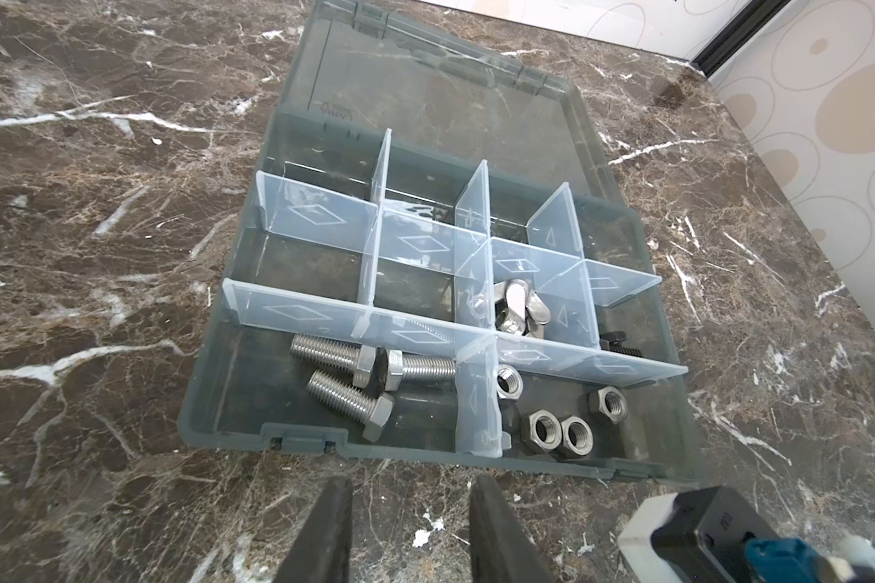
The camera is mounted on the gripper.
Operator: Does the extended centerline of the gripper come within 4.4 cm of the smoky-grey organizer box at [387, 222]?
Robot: Yes
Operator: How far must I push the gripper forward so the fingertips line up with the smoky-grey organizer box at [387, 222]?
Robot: Around 16 cm forward.
